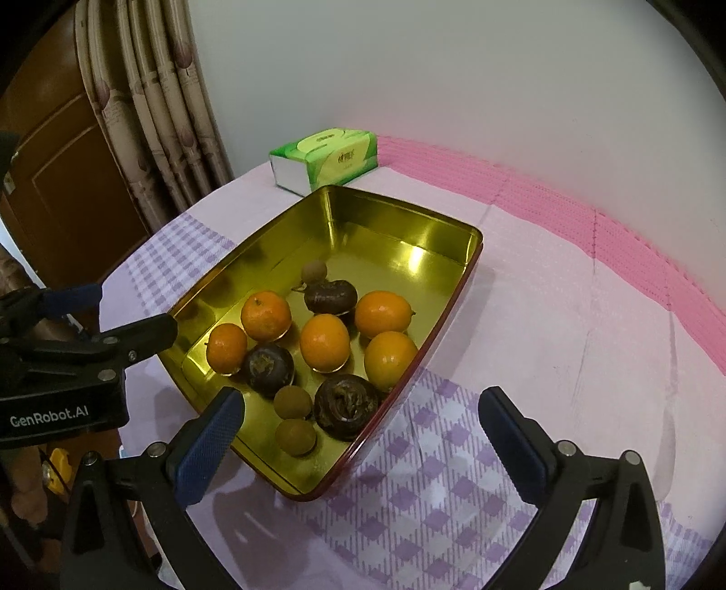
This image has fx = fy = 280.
Query: need distance point (523, 229) to point (308, 302)
Give it in centimetres.
Result: 26.3
Query: I'd like the distance from the camera to point (523, 229). Give it in centimetres.
Result: 28.6
Query: Tell me how far into the scene point (177, 241) sits, measured from the camera. Give it in centimetres.
Result: 33.3
Query: Tell me how far into the scene point (440, 389) sits, measured from the camera. Give it in centimetres.
Result: 18.3
